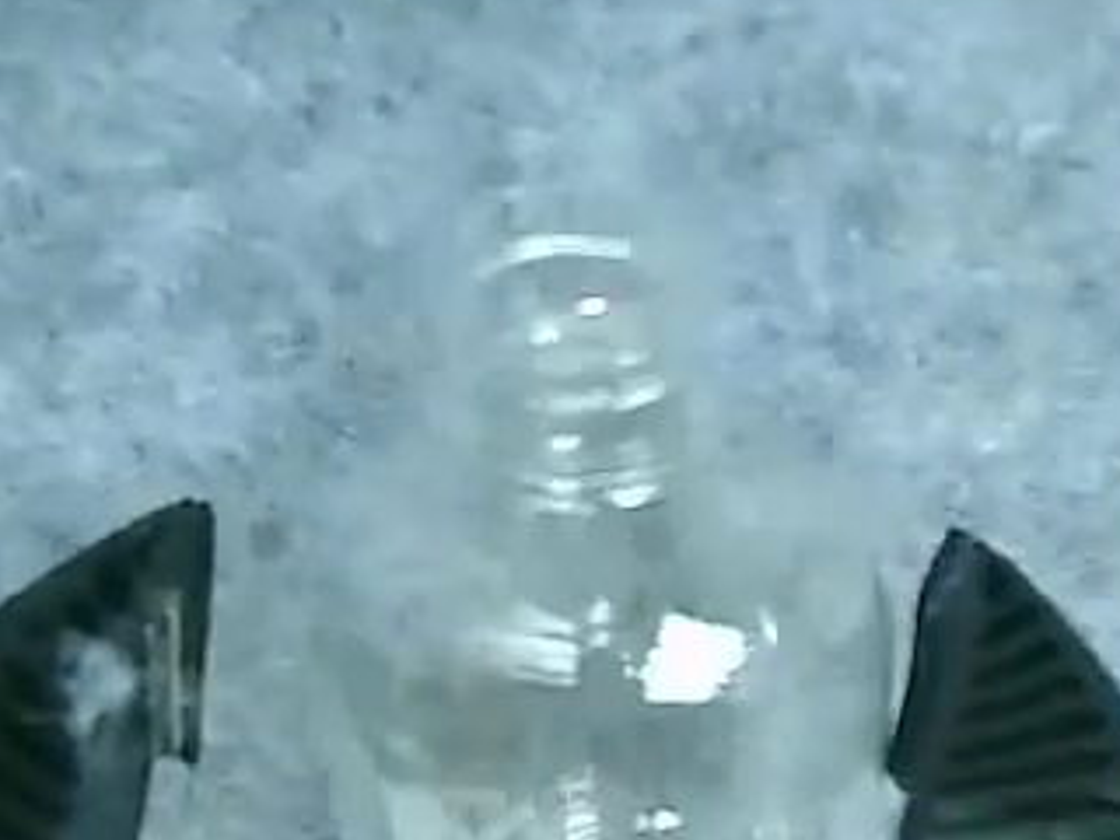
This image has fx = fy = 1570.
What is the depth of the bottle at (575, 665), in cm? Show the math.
Physical size ≈ 4.8 cm
Edges: (323, 665), (887, 665)
Size in the image = 887 − 323 = 564 px
Distance = focal length × physical size / size in the image = 1570 × 4.8 / 564 = 13.4 cm
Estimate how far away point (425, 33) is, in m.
0.12
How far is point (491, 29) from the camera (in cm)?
11.5
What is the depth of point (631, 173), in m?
0.12
